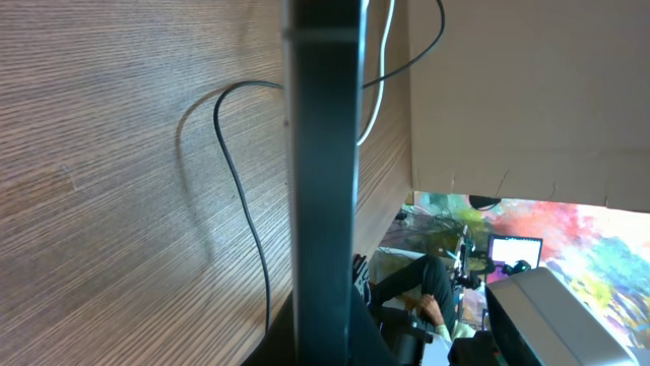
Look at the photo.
how about the spot at pixel (x=109, y=27), is it farther than 50 centimeters from the camera
Yes or no?

no

Is the spot at pixel (x=135, y=208) further back in the scene than the spot at pixel (x=254, y=309)? Yes or no?

no

Please report the distance between the lens and the spot at pixel (x=260, y=125). Answer in a sentence.

It's about 35.8 centimeters away.

camera to the spot at pixel (x=163, y=129) distance pls
Answer in a sentence.

The spot at pixel (x=163, y=129) sits about 25.9 centimeters away.

Which one is farther, camera-wise: the spot at pixel (x=81, y=16) or the spot at pixel (x=399, y=263)? Answer in a sentence.

That's the spot at pixel (x=399, y=263).

Tell me how far it is between the spot at pixel (x=109, y=27) and the spot at pixel (x=254, y=309). Answer in a sentence.

My estimate is 30.7 centimeters.

